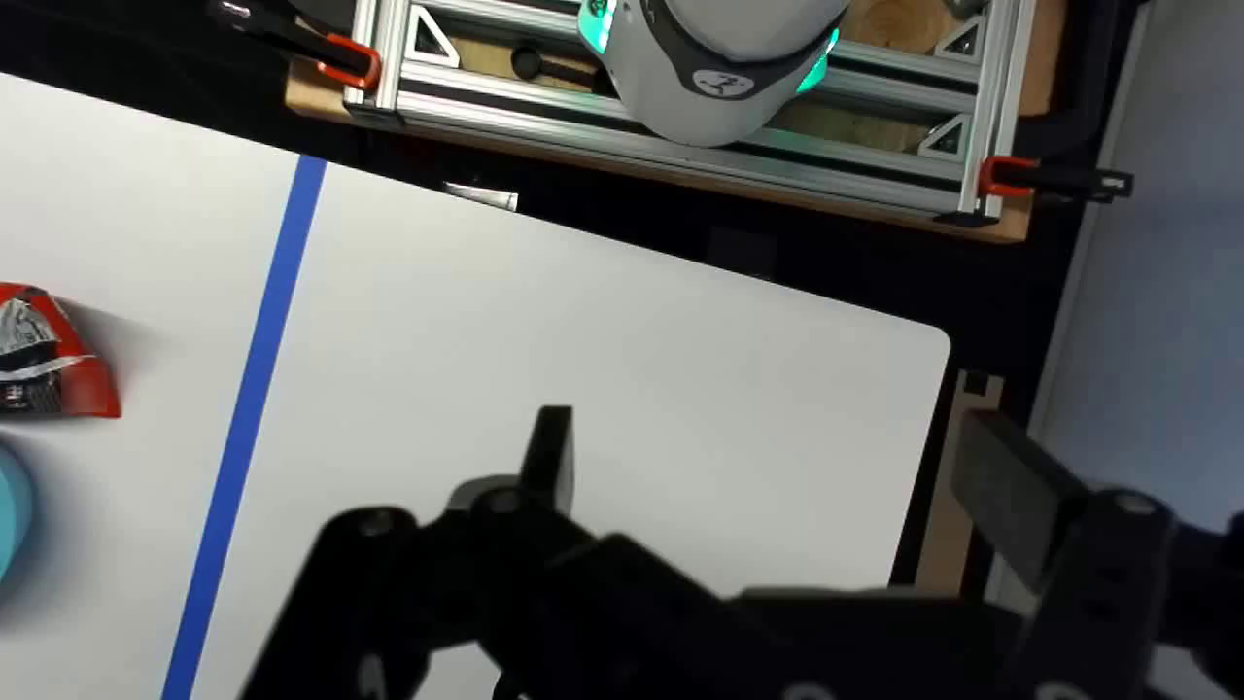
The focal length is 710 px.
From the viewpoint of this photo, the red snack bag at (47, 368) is 0.577 m away.
